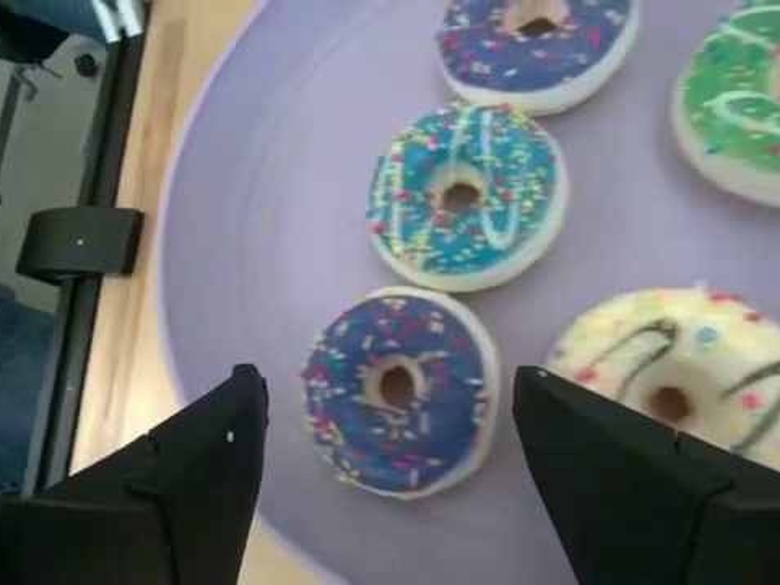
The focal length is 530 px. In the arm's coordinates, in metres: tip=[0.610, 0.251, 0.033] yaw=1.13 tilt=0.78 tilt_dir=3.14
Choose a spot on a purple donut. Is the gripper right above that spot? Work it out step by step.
Purple donut: pixel (400, 390)
Spot straight below the gripper: (408, 391)
Gap right in the image ≈ -0.002 m
Gap up in the image ≈ 0.000 m
Image right, in the arm's axes = (cos(yaw), sin(yaw)) = (cos(1.13), sin(1.13)) = (0.427, 0.904)
Image up, in the arm's axes = (-sin(yaw), cos(yaw)) = (-0.904, 0.427)
Move = gap right × image right + gap up × image up = -0.002 × (0.427, 0.904) + 0.000 × (-0.904, 0.427) = (-0.001, -0.002) m
Target = tip + move = (0.610, 0.251) + (-0.001, -0.002) = (0.609, 0.249) m
Distance to move = √((-0.001)² + (-0.002)²) = 0.002 m
Lined up (within 0.02 m)? 0.002 < 0.02, so yes
